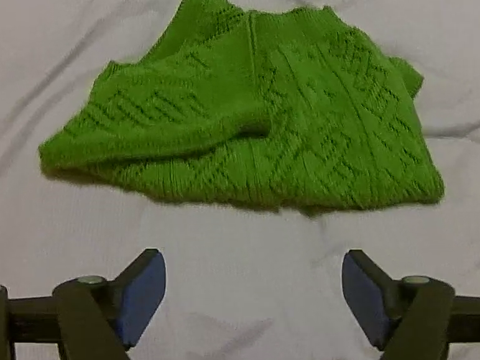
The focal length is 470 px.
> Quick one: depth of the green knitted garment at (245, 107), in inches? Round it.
Roughly 18 inches.
